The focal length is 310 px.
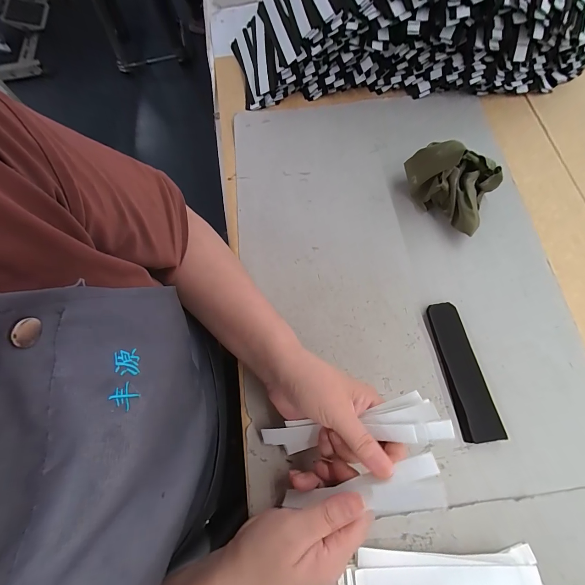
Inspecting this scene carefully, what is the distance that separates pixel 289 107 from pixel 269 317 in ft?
1.184

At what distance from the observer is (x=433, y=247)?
377mm

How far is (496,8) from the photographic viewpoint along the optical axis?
379 millimetres

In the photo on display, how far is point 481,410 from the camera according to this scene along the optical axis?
1.012 feet

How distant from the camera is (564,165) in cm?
41.6

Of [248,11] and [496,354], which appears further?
[248,11]

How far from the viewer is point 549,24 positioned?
1.266 ft

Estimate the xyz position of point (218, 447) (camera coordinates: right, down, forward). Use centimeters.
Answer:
(-8.0, 16.7, 33.1)

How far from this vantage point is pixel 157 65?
145.1 cm

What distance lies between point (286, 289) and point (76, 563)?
0.270 metres

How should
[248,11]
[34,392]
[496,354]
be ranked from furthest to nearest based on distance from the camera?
[248,11], [496,354], [34,392]

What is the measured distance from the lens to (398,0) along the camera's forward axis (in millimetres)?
394

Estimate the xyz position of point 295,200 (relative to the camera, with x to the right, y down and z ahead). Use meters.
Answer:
(0.005, -0.123, 0.411)

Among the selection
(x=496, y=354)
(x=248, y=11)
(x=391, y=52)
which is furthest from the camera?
(x=248, y=11)

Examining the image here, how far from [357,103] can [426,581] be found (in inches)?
22.52

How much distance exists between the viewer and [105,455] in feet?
0.610

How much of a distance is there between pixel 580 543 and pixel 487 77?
0.557m

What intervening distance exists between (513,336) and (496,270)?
0.078m

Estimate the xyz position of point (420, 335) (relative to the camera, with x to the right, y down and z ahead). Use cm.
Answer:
(14.2, 4.8, 34.0)

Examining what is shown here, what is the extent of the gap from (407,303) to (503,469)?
181 mm

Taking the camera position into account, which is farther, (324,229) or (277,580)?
(324,229)

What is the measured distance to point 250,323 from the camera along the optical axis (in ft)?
0.949
